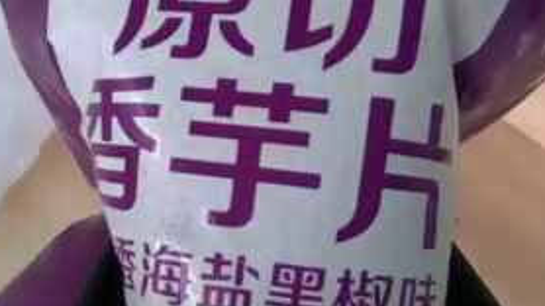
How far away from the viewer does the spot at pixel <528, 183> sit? 44 cm
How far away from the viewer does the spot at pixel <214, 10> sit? 8 cm
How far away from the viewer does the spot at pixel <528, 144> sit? 47 cm
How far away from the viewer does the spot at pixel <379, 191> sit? 7 cm
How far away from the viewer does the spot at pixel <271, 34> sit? 7 cm
